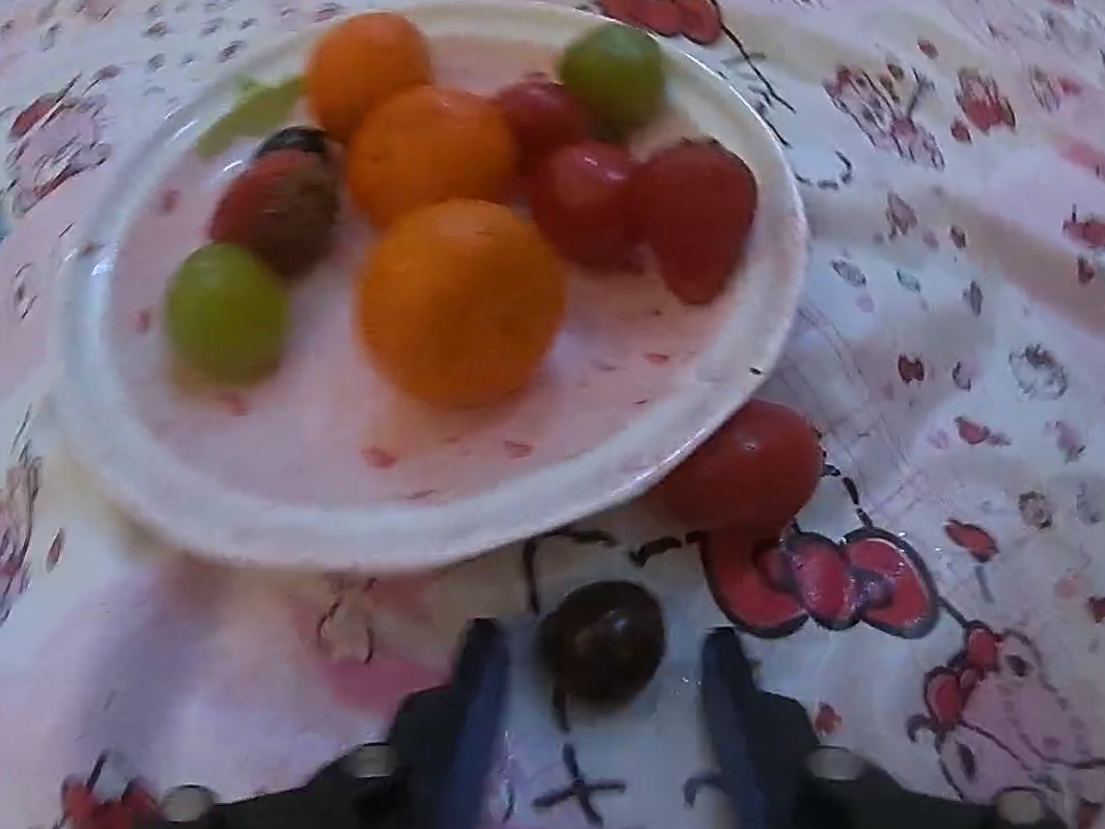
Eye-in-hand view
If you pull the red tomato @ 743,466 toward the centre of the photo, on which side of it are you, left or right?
left
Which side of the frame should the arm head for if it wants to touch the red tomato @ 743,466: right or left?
right
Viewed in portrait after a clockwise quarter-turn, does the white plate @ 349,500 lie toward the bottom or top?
top
